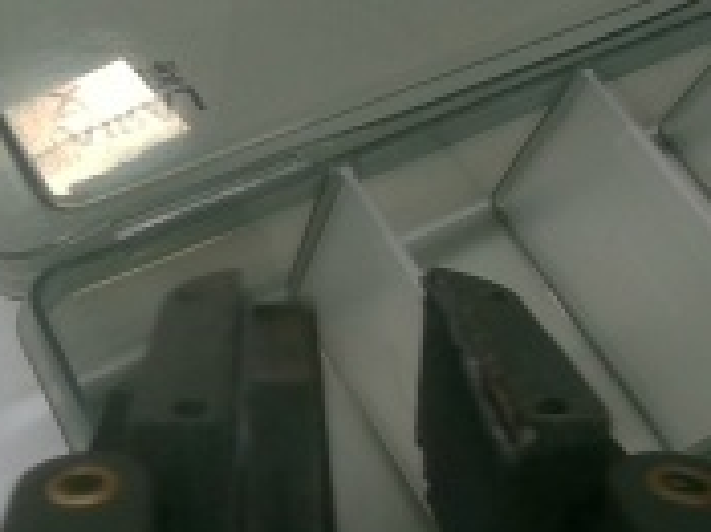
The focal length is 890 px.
The distance from the camera to the divider wall at (367, 339) is 14.3 centimeters.
The camera sees the point at (107, 58) at a depth of 18.0 centimeters.
From the lens, the point at (639, 213) is about 15.3 centimeters away.
Between the point at (225, 302) and the point at (587, 79), the more distant from the lens is the point at (587, 79).
The point at (587, 79) and the divider wall at (367, 339) sit about 5.7 centimeters from each other.
The distance separating the point at (554, 10) and the point at (225, 302) is roughly 14.8 centimeters.
Going straight from the point at (107, 58) to the point at (591, 34) covers 11.2 centimeters.
